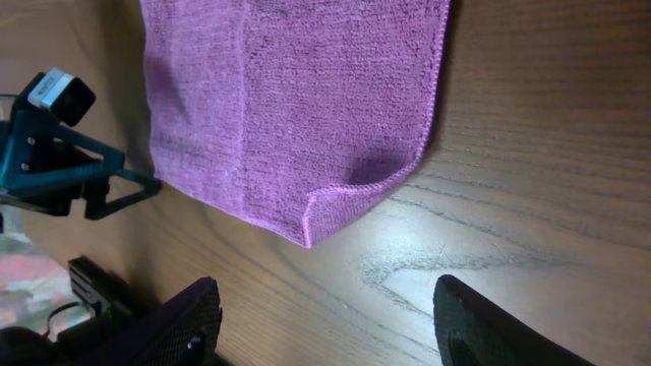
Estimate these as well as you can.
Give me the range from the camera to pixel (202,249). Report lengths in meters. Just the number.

0.331

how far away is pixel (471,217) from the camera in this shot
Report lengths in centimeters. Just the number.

17.6

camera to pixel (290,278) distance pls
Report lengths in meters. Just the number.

0.264

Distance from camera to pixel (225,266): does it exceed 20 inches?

No.

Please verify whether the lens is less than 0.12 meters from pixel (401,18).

No.

